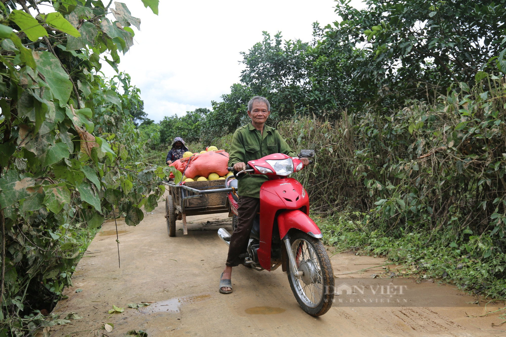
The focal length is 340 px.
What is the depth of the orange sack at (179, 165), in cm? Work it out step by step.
Edges: (168, 165), (183, 172)
Actual span ≈ 32.4 cm
Span in the image = √((183 - 168)² + (172 - 165)²) = 17 px
Depth = focal length · actual span / span in the image = 340 · 32.4 / 17 = 648.0 cm
